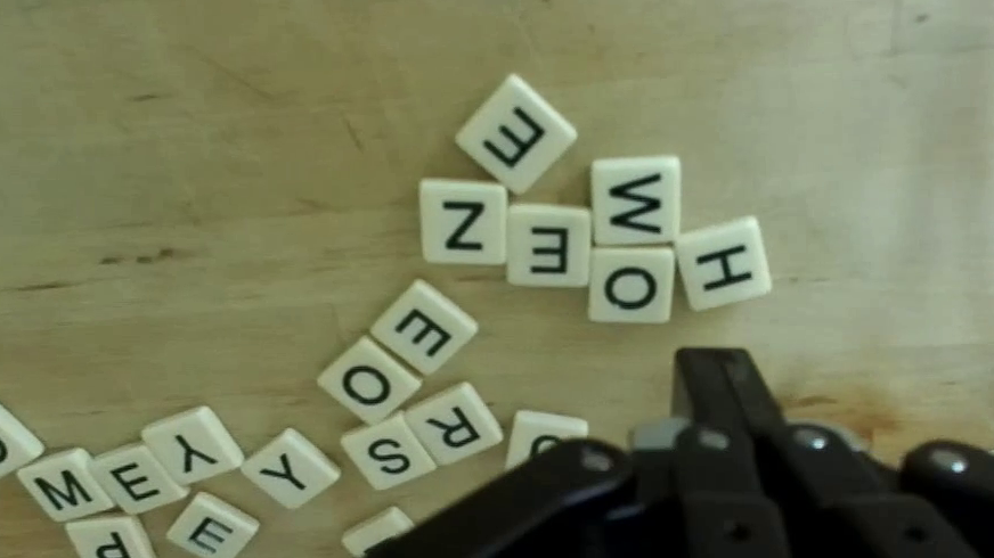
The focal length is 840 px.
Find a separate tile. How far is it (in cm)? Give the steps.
Pixel: (426, 326)
Edges: (394, 303), (454, 354)
Apparent span = sqrt((454 - 394)^2 + (354 - 303)^2) = 79 px
Real span ≈ 1.8 cm
Depth = focal length * real span / apparent span = 840 * 1.8 / 79 = 19.1 cm
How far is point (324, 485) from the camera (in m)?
0.217
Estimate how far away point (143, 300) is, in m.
0.196
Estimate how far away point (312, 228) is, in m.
0.187
